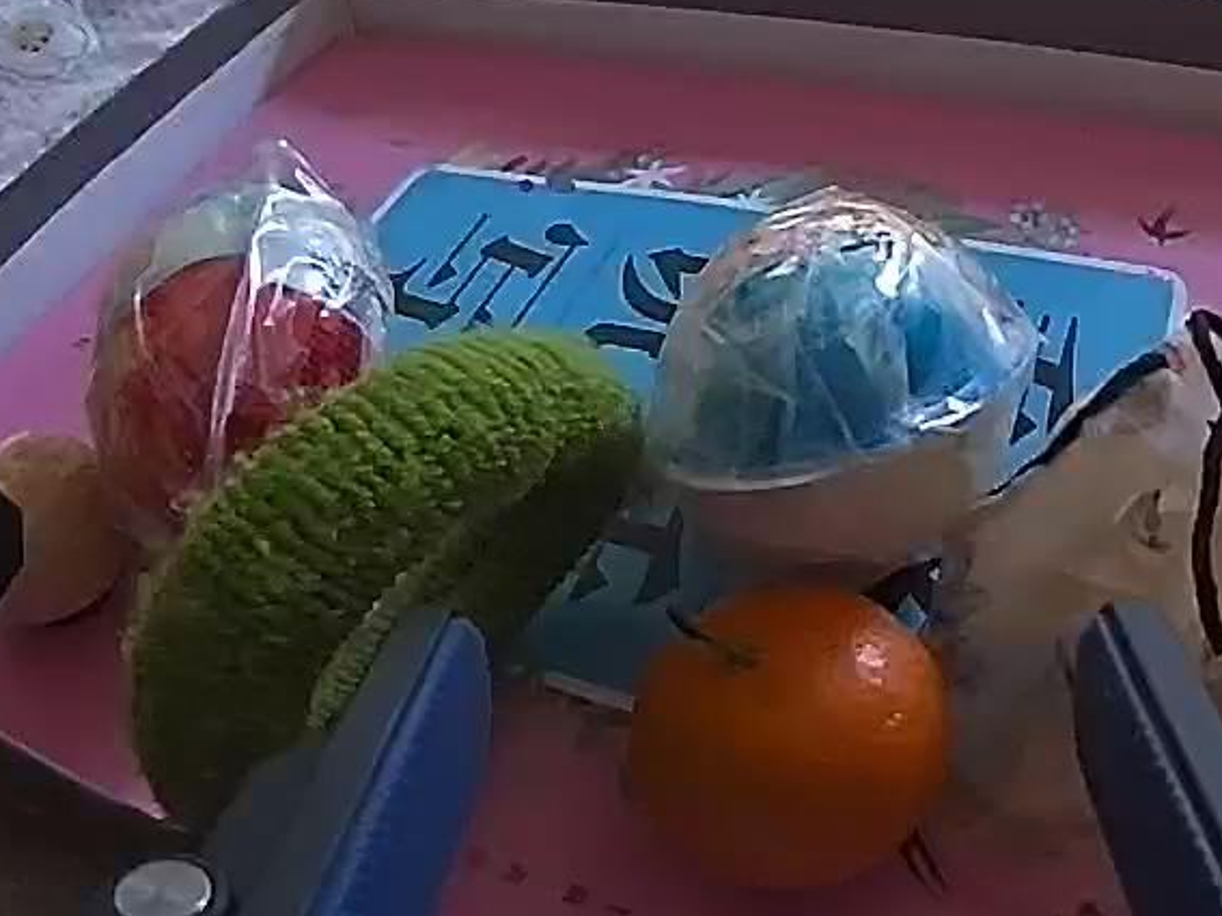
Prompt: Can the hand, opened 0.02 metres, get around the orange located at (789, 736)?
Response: No.

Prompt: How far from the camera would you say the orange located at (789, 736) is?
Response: It's roughly 14.2 centimetres from the lens.

